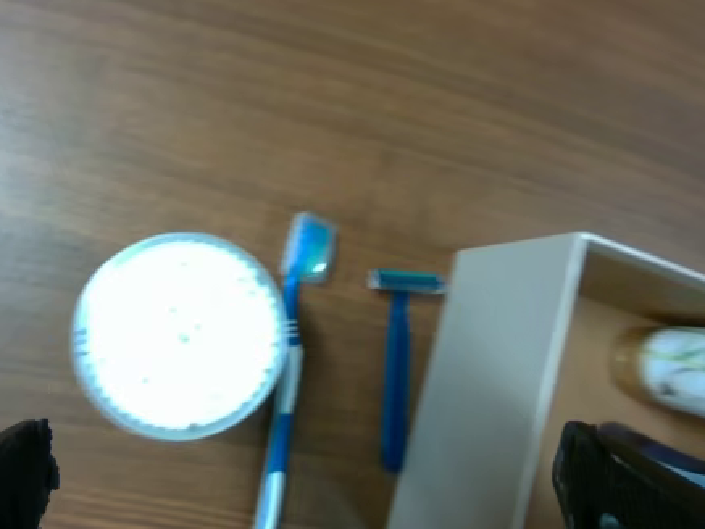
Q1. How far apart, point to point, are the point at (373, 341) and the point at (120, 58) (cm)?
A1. 21.2 cm

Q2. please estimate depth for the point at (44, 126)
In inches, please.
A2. 10.3 in

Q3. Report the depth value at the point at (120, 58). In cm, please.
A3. 27.4 cm

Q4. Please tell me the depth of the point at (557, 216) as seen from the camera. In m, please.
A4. 0.352 m

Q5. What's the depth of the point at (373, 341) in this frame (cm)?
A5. 30.9 cm

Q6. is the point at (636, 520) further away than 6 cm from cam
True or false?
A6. true

